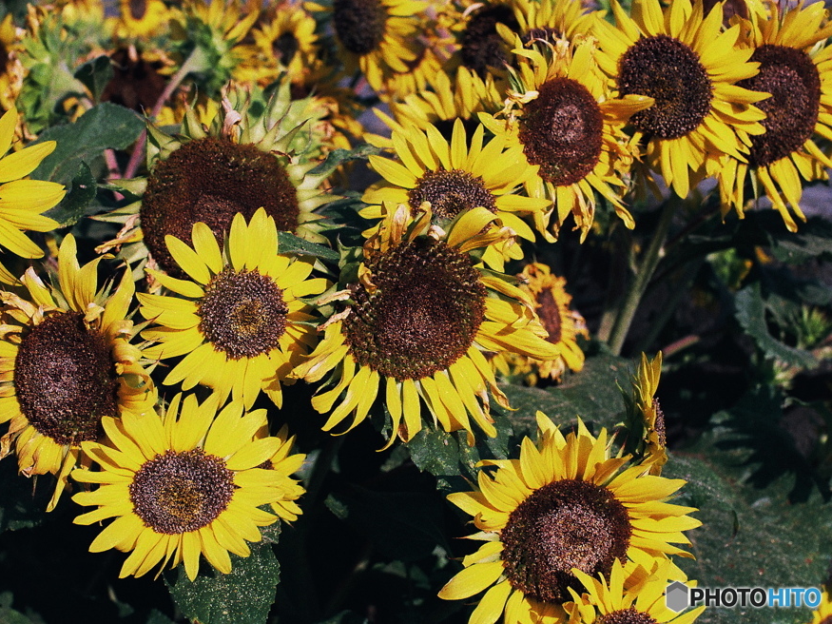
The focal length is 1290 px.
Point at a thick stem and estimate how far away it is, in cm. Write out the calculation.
Pixel: (644, 274)
Edge pixels: (613, 352), (675, 192)
Size in pixels = sqrt((675 - 613)^2 + (352 - 192)^2) = 172 px
True size: about 14.4 cm
Distance from the camera = focal length * true size / size in pixels = 1290 * 14.4 / 172 = 108.0 cm
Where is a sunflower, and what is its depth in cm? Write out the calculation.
Pixel: (61, 367)
Edge pixels: (48, 509), (72, 239)
Size in pixels = sqrt((72 - 48)^2 + (509 - 239)^2) = 271 px
True size: about 16.4 cm
Distance from the camera = focal length * true size / size in pixels = 1290 * 16.4 / 271 = 78.1 cm
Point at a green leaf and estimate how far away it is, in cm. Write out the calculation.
Pixel: (87, 140)
Edge pixels: (30, 174), (135, 112)
Size in pixels = sqrt((135 - 30)^2 + (174 - 112)^2) = 122 px
True size: about 8.8 cm
Distance from the camera = focal length * true size / size in pixels = 1290 * 8.8 / 122 = 93.0 cm
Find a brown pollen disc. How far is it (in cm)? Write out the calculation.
Pixel: (213, 193)
Edge pixels: (139, 215), (287, 172)
Size in pixels = sqrt((287 - 139)^2 + (215 - 172)^2) = 154 px
True size: about 10.1 cm
Distance from the camera = focal length * true size / size in pixels = 1290 * 10.1 / 154 = 84.6 cm
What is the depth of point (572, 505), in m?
0.763
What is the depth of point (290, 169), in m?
0.847
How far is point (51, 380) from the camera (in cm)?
77.3
